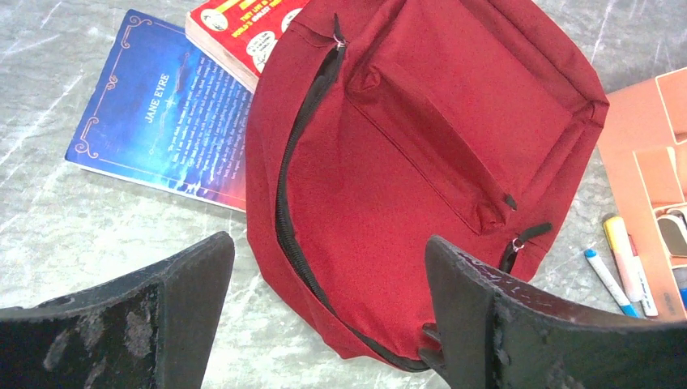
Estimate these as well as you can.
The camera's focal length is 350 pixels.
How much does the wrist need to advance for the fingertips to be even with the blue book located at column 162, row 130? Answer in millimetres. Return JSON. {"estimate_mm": 153}
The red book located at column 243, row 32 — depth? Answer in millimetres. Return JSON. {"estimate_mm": 315}
